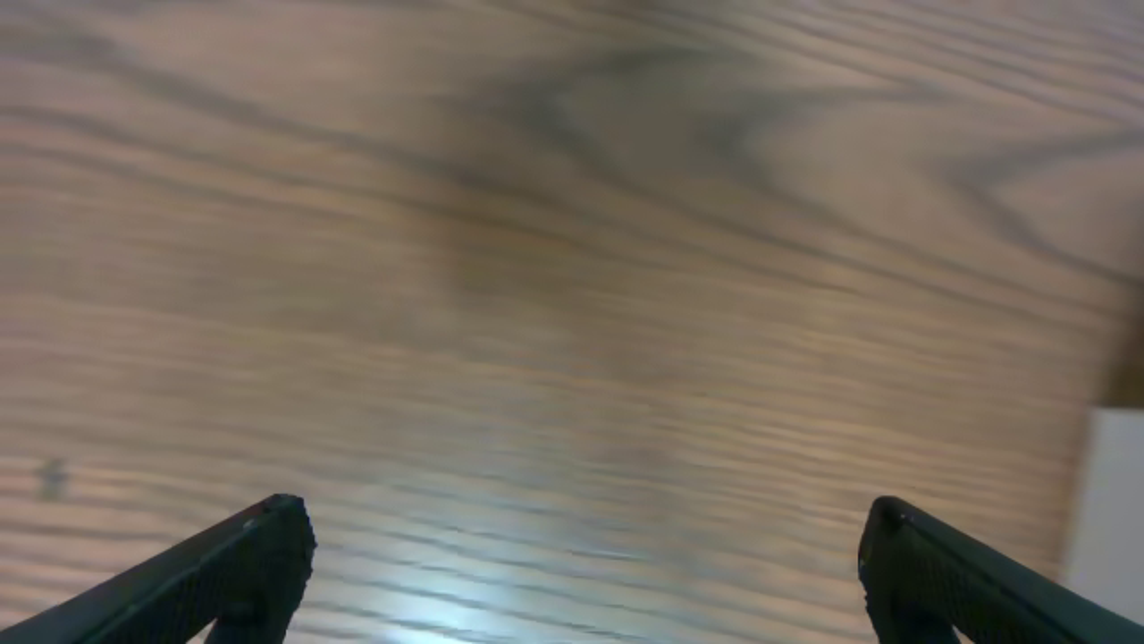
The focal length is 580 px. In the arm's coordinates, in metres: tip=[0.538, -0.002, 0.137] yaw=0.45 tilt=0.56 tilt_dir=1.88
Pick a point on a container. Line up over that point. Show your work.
Container: pixel (1112, 521)
Spot straight below the gripper: (541, 439)
Offset right in the picture: about 0.239 m
Offset up in the picture: about -0.032 m
Picture right, in the arm's axes = (cos(yaw), sin(yaw)) = (cos(0.45), sin(0.45)) = (0.900, 0.435)
Picture up, in the arm's axes = (-sin(yaw), cos(yaw)) = (-0.435, 0.900)
Move = offset right * picture right + offset up * picture up = 0.239 * (0.900, 0.435) + (-0.032) * (-0.435, 0.900) = (0.229, 0.075) m
Target = tip + move = (0.538, -0.002) + (0.229, 0.075) = (0.767, 0.073) m
Length of the move = sqrt(0.229^2 + 0.075^2) = 0.241 m
Lined up before the move (within 0.02 m)? 0.241 >= 0.02, so no
